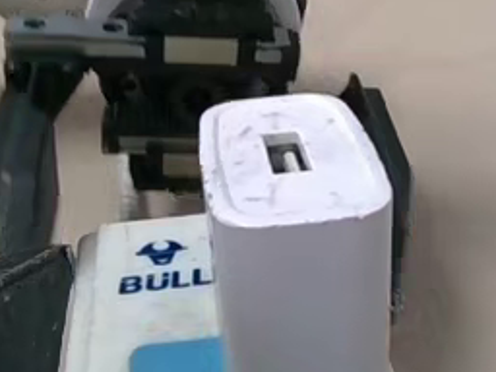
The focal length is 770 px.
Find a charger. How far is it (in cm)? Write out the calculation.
Location: (299, 293)
Edges: (218, 301), (389, 282)
Size in pixels = √((389 - 218)² + (301 - 282)²) = 172 px
Real size ≈ 2.1 cm
Depth = focal length × real size / size in pixels = 770 × 2.1 / 172 = 9.4 cm
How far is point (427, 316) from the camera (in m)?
0.193
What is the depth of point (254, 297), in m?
0.091
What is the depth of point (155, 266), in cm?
16.2
